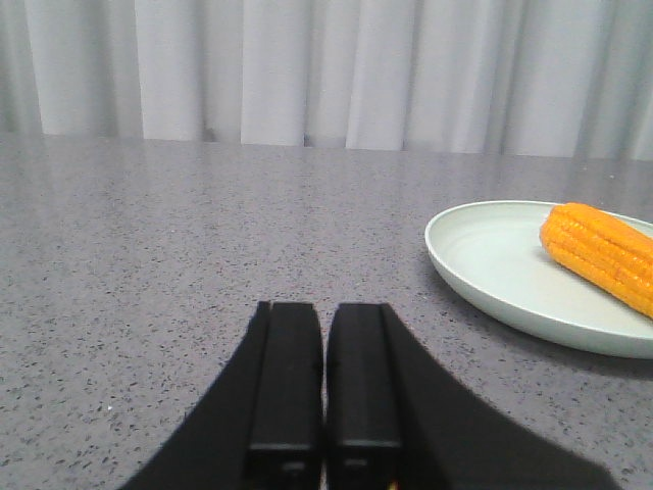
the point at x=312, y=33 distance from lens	25.7 inches
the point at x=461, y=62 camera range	26.1 inches
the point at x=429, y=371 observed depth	3.4 inches
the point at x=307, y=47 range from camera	26.0 inches
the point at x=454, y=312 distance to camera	12.1 inches
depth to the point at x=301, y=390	3.3 inches
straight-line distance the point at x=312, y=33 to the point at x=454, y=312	18.4 inches
